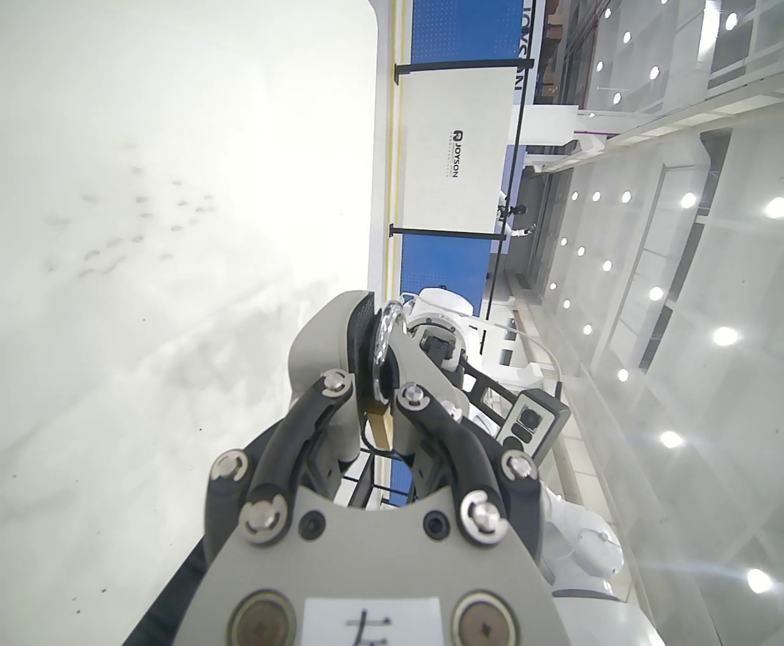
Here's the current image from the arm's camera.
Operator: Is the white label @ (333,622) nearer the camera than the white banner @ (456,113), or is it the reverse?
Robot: white label
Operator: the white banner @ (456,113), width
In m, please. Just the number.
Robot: 1.03
